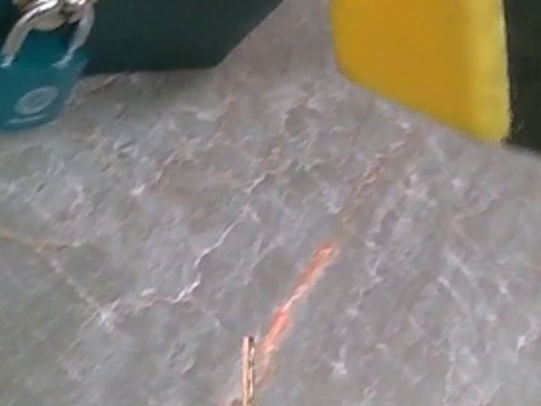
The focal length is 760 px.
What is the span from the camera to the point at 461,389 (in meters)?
0.26

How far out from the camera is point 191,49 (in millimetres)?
228

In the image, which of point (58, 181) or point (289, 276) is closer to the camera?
point (58, 181)

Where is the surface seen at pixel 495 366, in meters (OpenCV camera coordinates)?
(0.083, 0.061, 0.279)

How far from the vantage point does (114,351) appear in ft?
0.61

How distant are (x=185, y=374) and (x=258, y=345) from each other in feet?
0.09

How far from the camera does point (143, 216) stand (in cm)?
20.9

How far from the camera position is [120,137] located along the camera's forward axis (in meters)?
0.22

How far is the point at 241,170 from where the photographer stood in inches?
9.43

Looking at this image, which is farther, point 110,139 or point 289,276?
point 289,276

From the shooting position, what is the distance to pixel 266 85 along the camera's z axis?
26.3 cm

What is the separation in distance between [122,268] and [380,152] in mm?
124

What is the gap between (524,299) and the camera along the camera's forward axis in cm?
30.7

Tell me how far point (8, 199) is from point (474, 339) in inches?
6.88

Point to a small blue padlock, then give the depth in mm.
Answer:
[31,81], 179 mm

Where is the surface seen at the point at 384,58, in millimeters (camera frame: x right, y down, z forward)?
(17, -22, 119)

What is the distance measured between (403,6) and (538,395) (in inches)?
8.62

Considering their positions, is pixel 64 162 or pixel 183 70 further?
pixel 183 70
